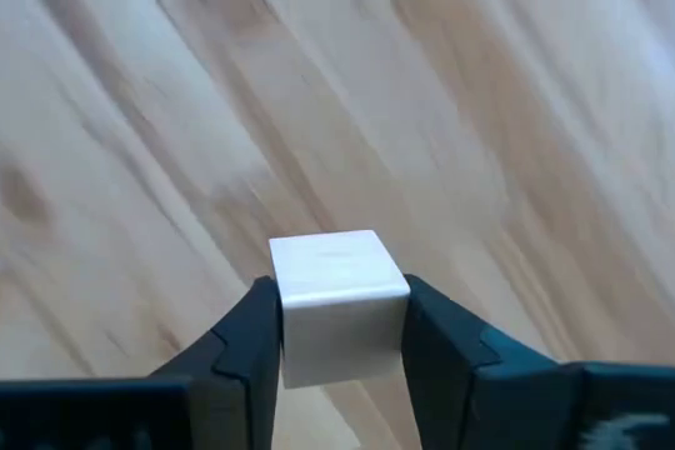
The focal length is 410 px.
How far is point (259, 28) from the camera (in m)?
0.188
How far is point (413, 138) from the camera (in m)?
0.189
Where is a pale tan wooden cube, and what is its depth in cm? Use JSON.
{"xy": [336, 294], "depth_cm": 8.9}
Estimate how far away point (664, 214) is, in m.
0.189
